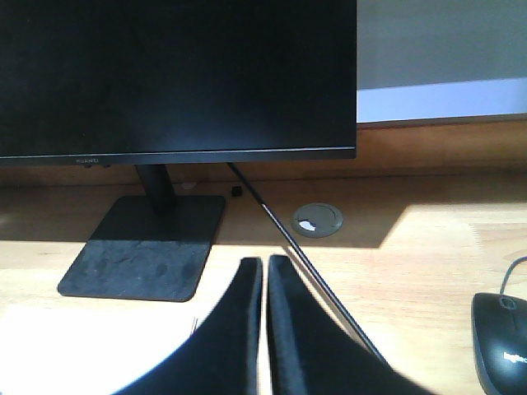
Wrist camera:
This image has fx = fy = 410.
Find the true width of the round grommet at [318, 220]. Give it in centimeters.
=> 6.6 centimeters.
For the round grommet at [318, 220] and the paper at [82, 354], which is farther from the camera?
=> The round grommet.
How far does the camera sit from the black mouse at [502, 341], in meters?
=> 0.343 meters.
